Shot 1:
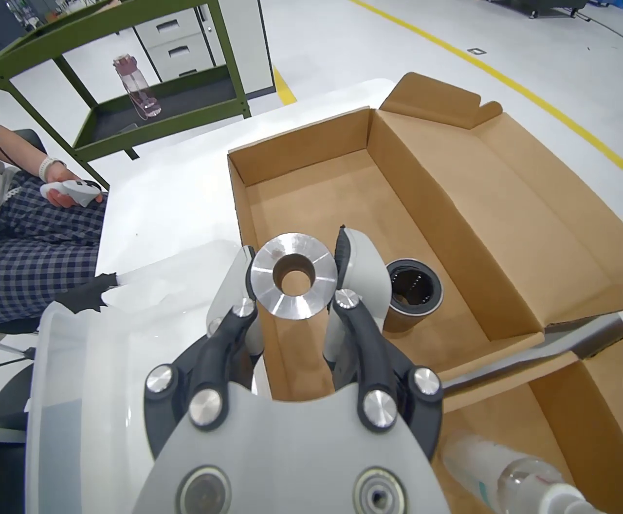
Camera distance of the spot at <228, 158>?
312 millimeters
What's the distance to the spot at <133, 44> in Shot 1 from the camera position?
2662 millimeters
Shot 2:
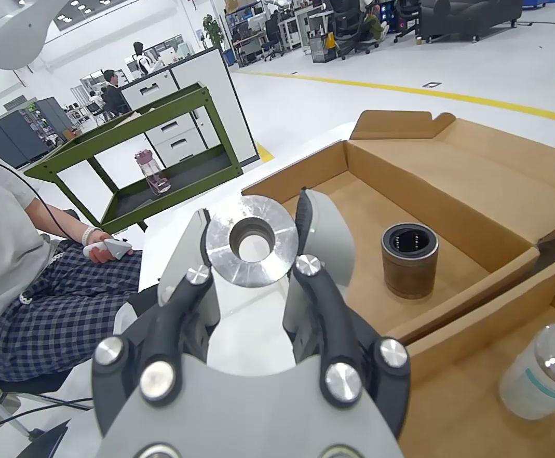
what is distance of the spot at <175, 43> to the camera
5157 millimeters
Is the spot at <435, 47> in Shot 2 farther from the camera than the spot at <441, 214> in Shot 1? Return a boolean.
true
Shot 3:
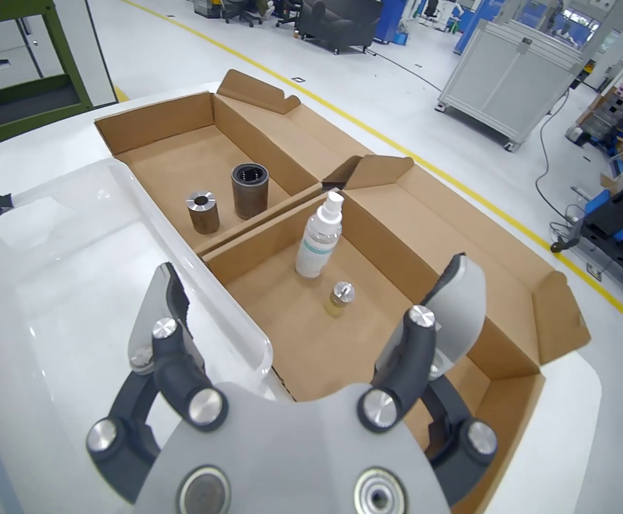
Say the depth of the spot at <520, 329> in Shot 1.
177 millimeters
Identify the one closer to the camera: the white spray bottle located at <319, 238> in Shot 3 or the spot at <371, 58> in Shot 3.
the white spray bottle located at <319, 238> in Shot 3
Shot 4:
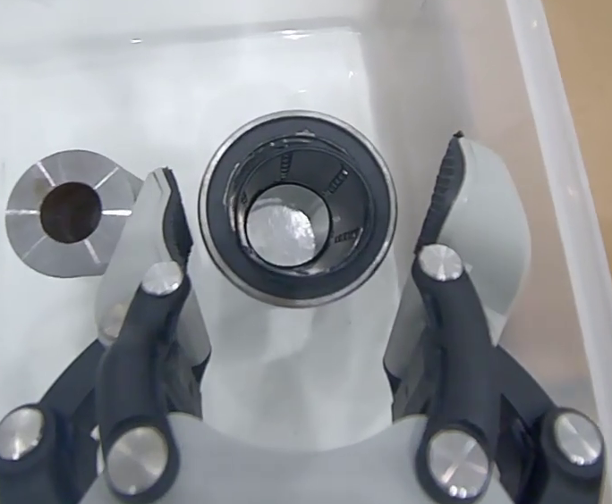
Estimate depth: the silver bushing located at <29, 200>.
126 millimeters
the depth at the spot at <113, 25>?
166 millimeters
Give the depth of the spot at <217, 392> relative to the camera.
179 millimeters
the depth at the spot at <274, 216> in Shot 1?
331 millimeters
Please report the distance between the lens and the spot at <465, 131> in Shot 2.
464 millimeters
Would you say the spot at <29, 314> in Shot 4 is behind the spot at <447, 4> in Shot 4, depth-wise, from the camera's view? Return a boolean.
true
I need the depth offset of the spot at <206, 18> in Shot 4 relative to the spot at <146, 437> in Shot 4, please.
105 millimeters
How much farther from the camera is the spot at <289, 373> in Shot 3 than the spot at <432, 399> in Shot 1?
193 millimeters
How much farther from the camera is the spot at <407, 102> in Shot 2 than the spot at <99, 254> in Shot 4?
1860 millimeters
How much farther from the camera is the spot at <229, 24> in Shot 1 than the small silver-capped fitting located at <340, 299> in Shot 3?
1036 millimeters
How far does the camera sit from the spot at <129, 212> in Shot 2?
975 millimeters
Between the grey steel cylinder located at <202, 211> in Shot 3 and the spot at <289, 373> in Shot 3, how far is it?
227 millimeters
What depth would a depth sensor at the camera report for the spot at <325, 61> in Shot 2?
3939 millimeters
